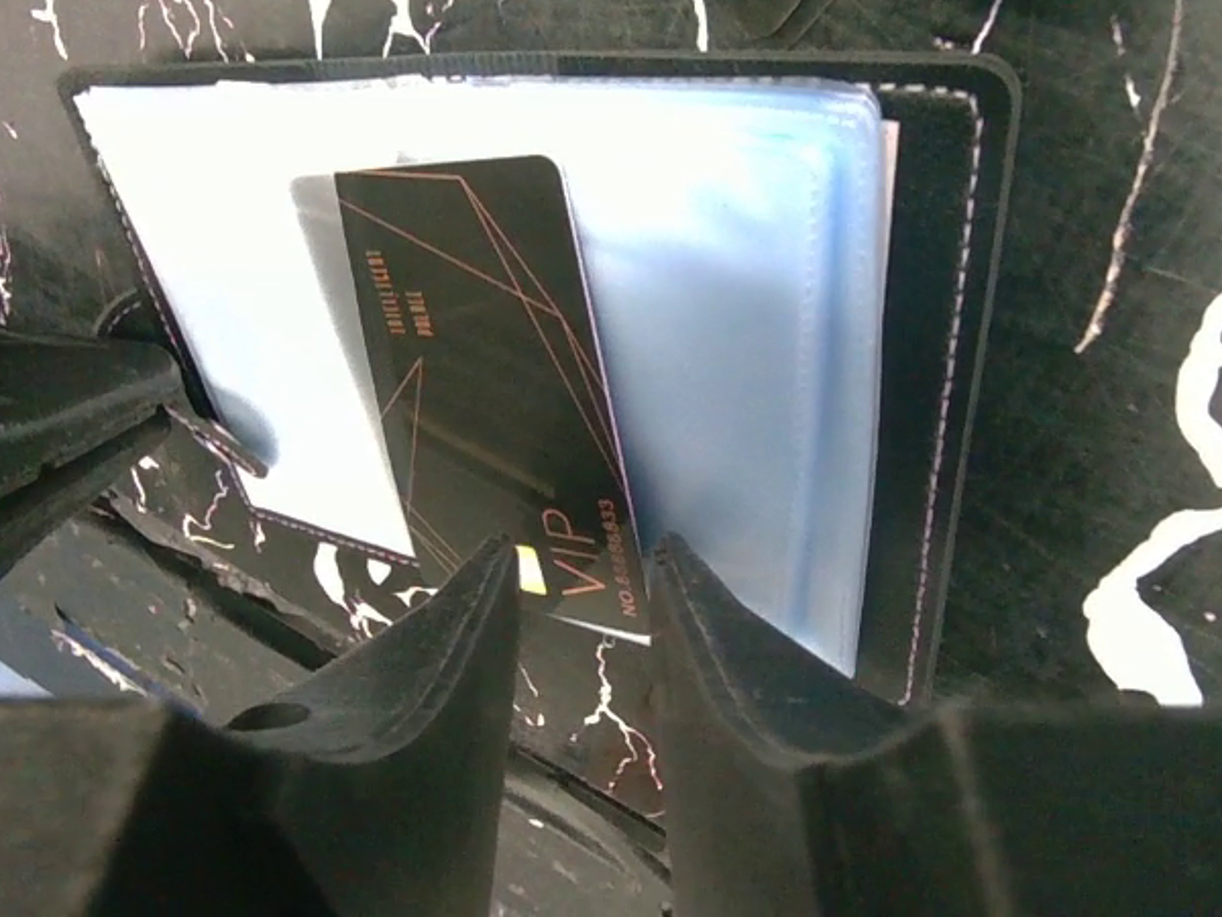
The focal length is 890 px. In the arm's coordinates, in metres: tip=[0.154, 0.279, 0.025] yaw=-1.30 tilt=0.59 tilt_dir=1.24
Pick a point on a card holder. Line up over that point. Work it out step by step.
Card holder: pixel (950, 96)
Where the gripper would land: (599, 531)
Error right in the image ~ 0.044 m
Error up in the image ~ 0.075 m
Image right, in the arm's axes = (cos(yaw), sin(yaw)) = (cos(-1.30), sin(-1.30)) = (0.267, -0.964)
Image up, in the arm's axes = (-sin(yaw), cos(yaw)) = (0.964, 0.267)
Move = error right * image right + error up * image up = 0.044 * (0.267, -0.964) + 0.075 * (0.964, 0.267) = (0.084, -0.022) m
New position = tip + move = (0.154, 0.279) + (0.084, -0.022) = (0.238, 0.257) m
Length of the move = sqrt(0.084**2 + (-0.022)**2) = 0.087 m
Lined up to begin with (within 0.02 m)? 0.087 >= 0.02, so no
